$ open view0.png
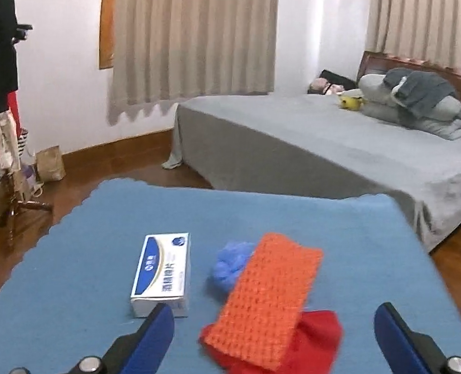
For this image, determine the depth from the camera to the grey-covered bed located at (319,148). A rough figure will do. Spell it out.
Ninety-eight centimetres.
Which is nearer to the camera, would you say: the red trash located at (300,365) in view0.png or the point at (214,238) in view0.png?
The red trash located at (300,365) in view0.png.
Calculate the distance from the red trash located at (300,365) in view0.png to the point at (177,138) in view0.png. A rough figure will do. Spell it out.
One hundred ninety-eight centimetres.
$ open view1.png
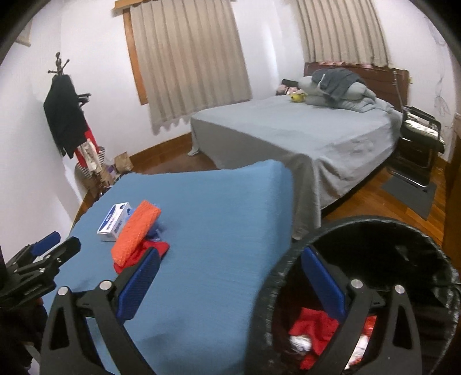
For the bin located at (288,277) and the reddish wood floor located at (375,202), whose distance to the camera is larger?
The reddish wood floor.
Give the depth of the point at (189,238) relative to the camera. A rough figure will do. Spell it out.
Thirty centimetres.
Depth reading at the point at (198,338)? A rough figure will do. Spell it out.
Sixteen centimetres.
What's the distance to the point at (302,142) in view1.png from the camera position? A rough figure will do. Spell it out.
Sixty-nine centimetres.
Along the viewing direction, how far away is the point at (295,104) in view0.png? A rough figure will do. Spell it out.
One hundred eighty centimetres.
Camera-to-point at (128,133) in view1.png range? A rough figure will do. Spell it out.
Two hundred two centimetres.
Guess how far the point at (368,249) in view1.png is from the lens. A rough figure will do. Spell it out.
Twenty-three centimetres.
